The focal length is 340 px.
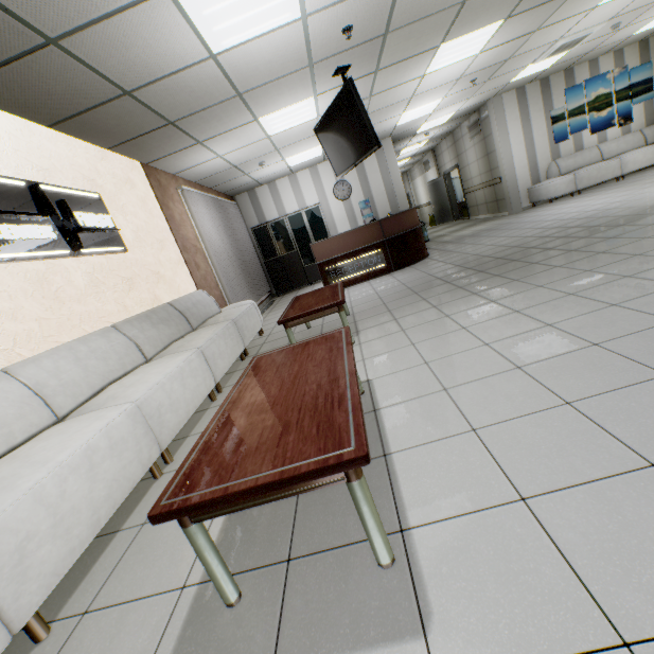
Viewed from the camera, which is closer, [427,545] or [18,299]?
[427,545]

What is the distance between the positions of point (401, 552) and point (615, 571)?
667 mm

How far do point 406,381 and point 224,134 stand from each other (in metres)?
5.18

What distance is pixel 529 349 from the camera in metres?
2.42

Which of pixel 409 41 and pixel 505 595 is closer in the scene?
pixel 505 595

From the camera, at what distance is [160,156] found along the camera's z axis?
5.58 metres

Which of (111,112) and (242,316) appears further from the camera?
(242,316)

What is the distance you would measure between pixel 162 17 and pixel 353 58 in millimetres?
2702

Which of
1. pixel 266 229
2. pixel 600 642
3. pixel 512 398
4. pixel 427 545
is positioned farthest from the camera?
pixel 266 229

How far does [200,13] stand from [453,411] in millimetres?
3775

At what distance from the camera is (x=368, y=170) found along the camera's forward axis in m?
10.2

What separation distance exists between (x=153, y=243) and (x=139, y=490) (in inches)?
152

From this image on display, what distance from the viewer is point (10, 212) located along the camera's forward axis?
9.37ft

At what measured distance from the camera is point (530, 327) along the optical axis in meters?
2.75

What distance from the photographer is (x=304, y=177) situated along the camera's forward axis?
1034 cm

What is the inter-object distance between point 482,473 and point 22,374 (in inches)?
120

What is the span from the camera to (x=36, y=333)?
287 centimetres

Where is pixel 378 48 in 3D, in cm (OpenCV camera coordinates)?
(70, -373, 459)

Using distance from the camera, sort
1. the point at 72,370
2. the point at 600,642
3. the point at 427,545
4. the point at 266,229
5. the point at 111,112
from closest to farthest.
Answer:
the point at 600,642
the point at 427,545
the point at 72,370
the point at 111,112
the point at 266,229

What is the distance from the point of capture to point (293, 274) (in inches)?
415

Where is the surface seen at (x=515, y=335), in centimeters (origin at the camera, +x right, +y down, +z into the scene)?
(151, 7, 270)

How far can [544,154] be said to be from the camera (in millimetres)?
9997

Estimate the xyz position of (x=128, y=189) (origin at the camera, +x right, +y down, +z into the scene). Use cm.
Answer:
(-287, -199, 498)
